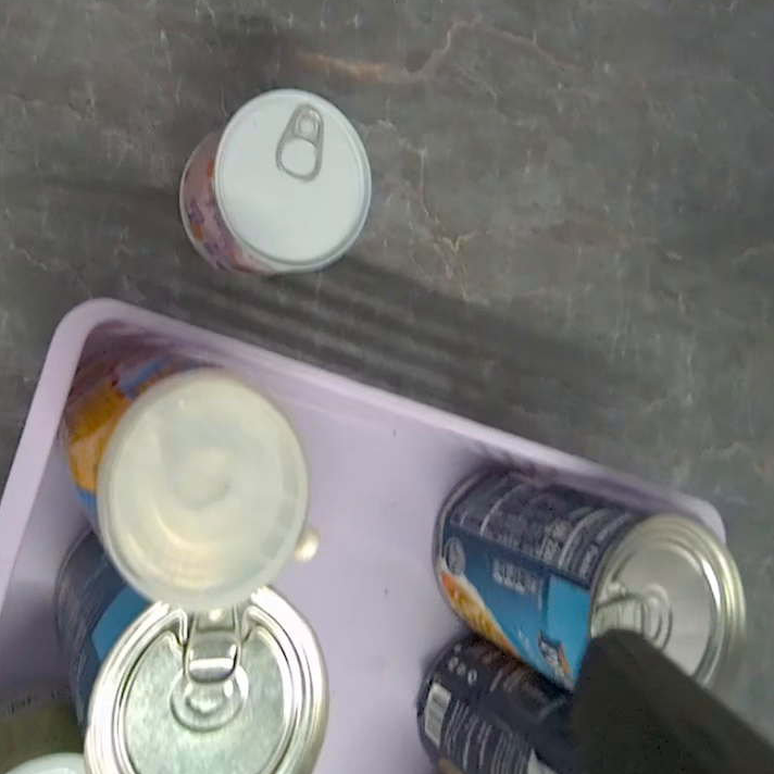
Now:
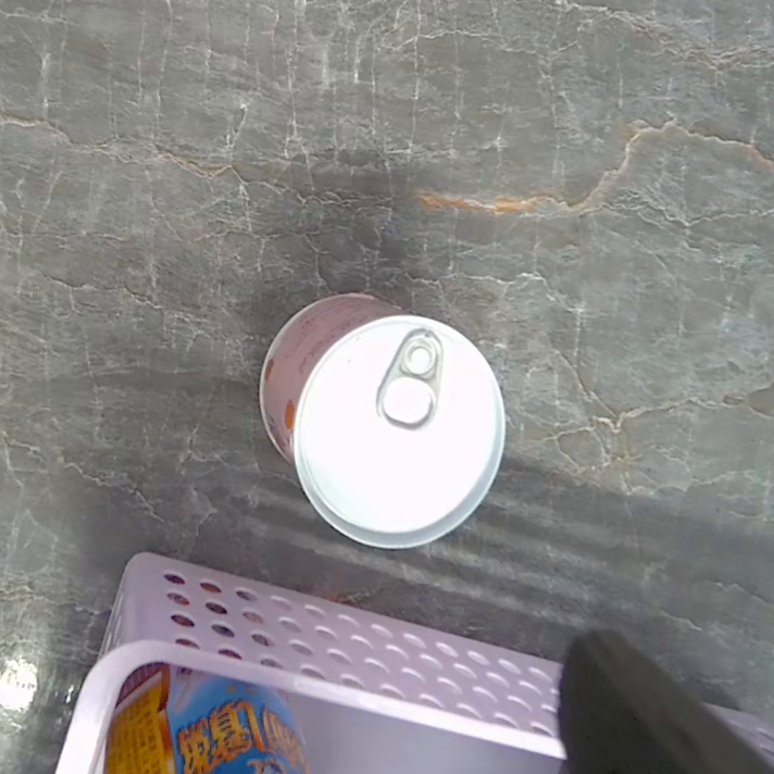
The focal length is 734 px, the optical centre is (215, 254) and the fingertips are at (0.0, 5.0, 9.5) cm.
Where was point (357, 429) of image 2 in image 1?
[263, 178]
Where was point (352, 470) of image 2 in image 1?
[259, 209]
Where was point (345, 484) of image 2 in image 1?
[253, 219]
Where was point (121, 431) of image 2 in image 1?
[64, 224]
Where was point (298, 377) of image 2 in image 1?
[214, 147]
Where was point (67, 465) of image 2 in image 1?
[18, 252]
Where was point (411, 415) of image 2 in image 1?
[303, 169]
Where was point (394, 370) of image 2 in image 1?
[288, 133]
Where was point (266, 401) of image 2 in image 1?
[185, 202]
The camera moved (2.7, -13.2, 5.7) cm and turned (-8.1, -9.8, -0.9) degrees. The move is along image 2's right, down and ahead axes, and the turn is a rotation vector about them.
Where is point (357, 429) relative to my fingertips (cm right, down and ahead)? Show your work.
Match in image 1: (263, 178)
Lens distortion: small
Corrected for the turn = (263, 178) rotated by (8.1, 9.8, 0.9) degrees = (397, 69)
Parallax in y = 69 − 429 = -360 px
Pixels from centre = 69 − 254 = -185 px
Depth = (focal length × move down − pixels from centre × move ahead) / parallax = (734 × (-13.2) − (-185) × 5.7) / (-360) = (-9688.8 − (-1054.5)) / (-360) = -8634.3 / (-360) = 24.0 cm
Right of the camera ≈ 4.6 cm
Down from the camera ≈ 5.4 cm
Offset = (right, down, depth) − fingertips = (4.6, 5.4, 24.0) − (0.0, 5.0, 9.5) = (4.6, 0.4, 14.5) cm
Between the fingers? no
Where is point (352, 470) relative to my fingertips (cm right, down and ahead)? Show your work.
Match in image 1: (259, 209)
Lens distortion: small
Corrected for the turn = (259, 209) rotated by (8.1, 9.8, 0.9) degrees = (391, 102)
Parallax in y = 102 − 470 = -368 px
Pixels from centre = 102 − 254 = -152 px
Depth = (focal length × move down − pixels from centre × move ahead) / parallax = (734 × (-13.2) − (-152) × 5.7) / (-368) = (-9688.8 − (-866.4)) / (-368) = -8822.4 / (-368) = 24.0 cm
Right of the camera ≈ 4.5 cm
Down from the camera ≈ 6.6 cm
Offset = (right, down, depth) − fingertips = (4.5, 6.6, 24.0) − (0.0, 5.0, 9.5) = (4.5, 1.6, 14.5) cm
Between the fingers? no
